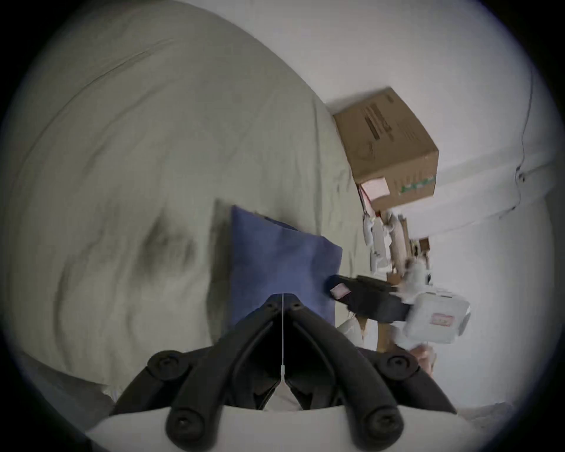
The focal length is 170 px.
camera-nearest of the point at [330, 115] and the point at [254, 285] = point at [254, 285]
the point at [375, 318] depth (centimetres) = 17.1
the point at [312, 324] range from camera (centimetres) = 7.1
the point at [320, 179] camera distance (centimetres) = 41.9
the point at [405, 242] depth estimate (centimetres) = 120.0
